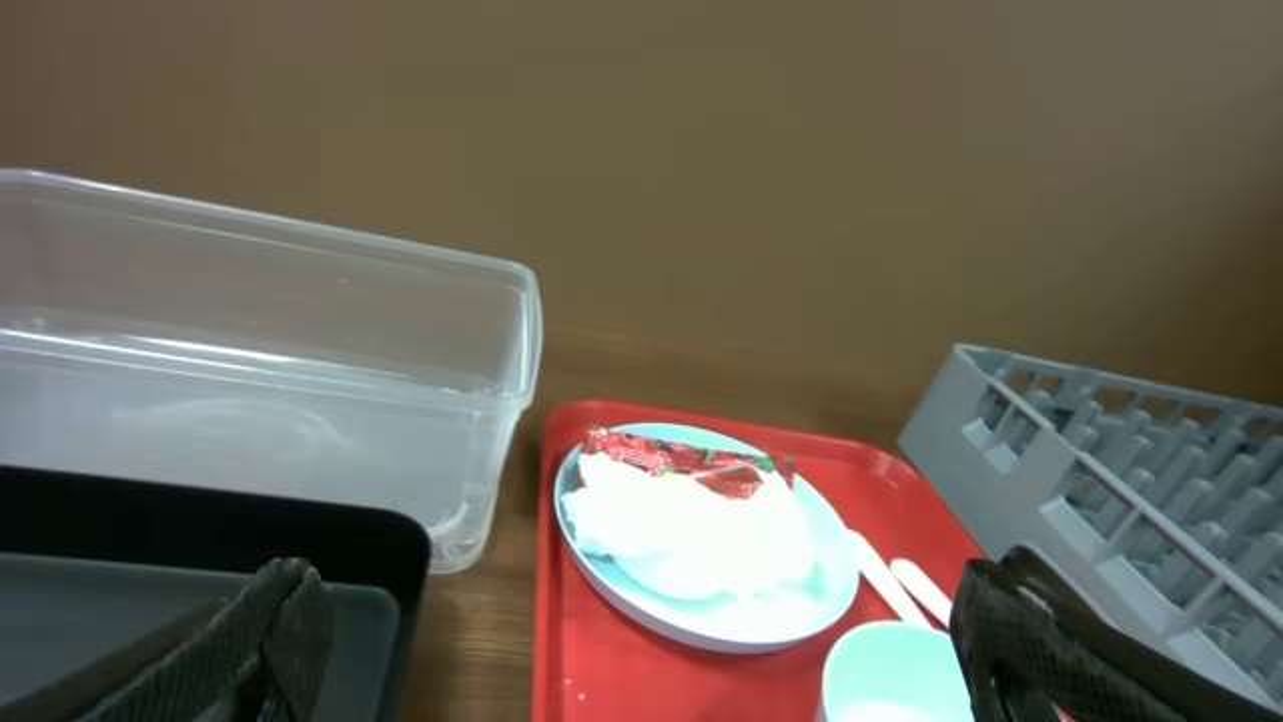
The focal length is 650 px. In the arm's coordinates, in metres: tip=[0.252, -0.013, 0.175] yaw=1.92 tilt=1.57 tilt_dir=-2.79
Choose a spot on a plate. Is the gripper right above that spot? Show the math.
Plate: pixel (740, 624)
Spot straight below the gripper: below the picture
Offset right in the picture ~ 0.100 m
Offset up in the picture ~ 0.173 m
Picture right, in the arm's axes = (cos(yaw), sin(yaw)) = (cos(1.92), sin(1.92)) = (-0.342, 0.940)
Picture up, in the arm's axes = (-sin(yaw), cos(yaw)) = (-0.940, -0.342)
Move = offset right * picture right + offset up * picture up = 0.100 * (-0.342, 0.940) + 0.173 * (-0.940, -0.342) = (-0.197, 0.035) m
New position = tip + move = (0.252, -0.013) + (-0.197, 0.035) = (0.055, 0.022) m
Distance to move = sqrt((-0.197)**2 + 0.035**2) = 0.200 m
Lined up (within 0.02 m)? 0.200 >= 0.02, so no
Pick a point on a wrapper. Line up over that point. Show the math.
Wrapper: pixel (682, 462)
Spot straight below the gripper: below the picture
Offset right in the picture ~ 0.065 m
Offset up in the picture ~ 0.269 m
Picture right, in the arm's axes = (cos(yaw), sin(yaw)) = (cos(1.92), sin(1.92)) = (-0.342, 0.940)
Picture up, in the arm's axes = (-sin(yaw), cos(yaw)) = (-0.940, -0.342)
Move = offset right * picture right + offset up * picture up = 0.065 * (-0.342, 0.940) + 0.269 * (-0.940, -0.342) = (-0.275, -0.031) m
New position = tip + move = (0.252, -0.013) + (-0.275, -0.031) = (-0.023, -0.044) m
Distance to move = sqrt((-0.275)**2 + (-0.031)**2) = 0.277 m
Lined up already (within 0.02 m)? 0.277 >= 0.02, so no
